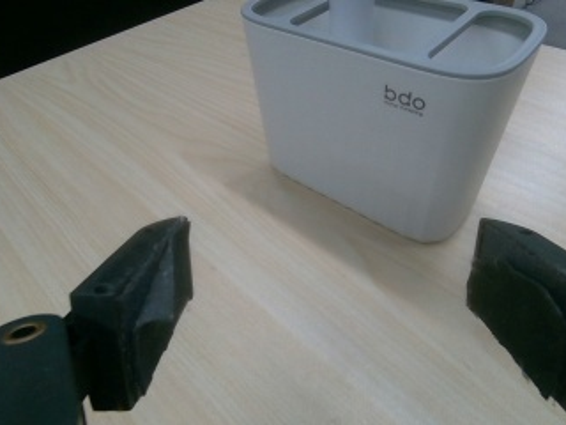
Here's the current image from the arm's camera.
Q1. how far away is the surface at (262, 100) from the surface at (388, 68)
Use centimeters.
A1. 9.5 cm

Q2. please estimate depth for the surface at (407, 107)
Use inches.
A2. 6.9 in

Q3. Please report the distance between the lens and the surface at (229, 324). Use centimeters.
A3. 21.0 cm

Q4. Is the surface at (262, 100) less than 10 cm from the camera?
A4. No

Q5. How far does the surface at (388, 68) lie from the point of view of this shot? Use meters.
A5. 0.168 m

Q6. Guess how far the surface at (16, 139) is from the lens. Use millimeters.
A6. 348 mm

